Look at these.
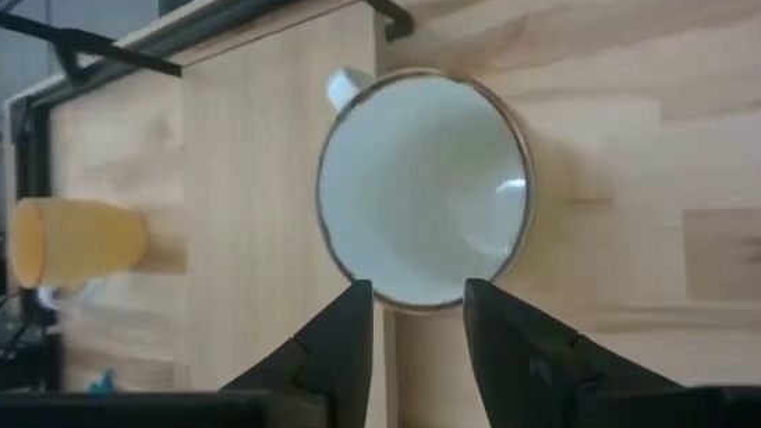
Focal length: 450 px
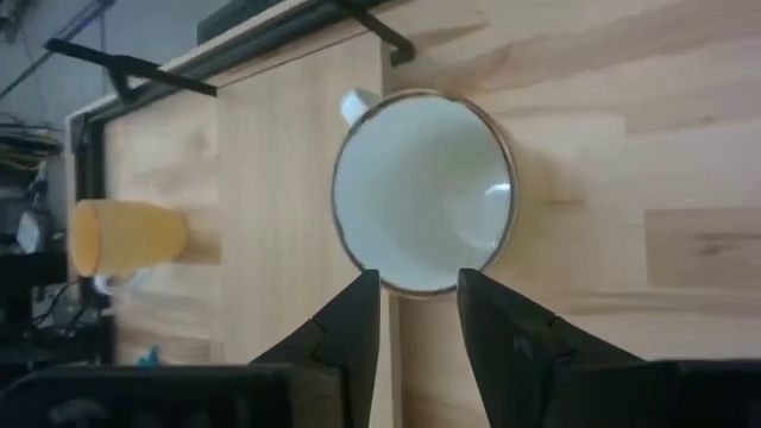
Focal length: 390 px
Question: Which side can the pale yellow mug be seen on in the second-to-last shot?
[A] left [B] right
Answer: [A] left

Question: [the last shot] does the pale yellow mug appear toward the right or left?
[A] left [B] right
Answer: [A] left

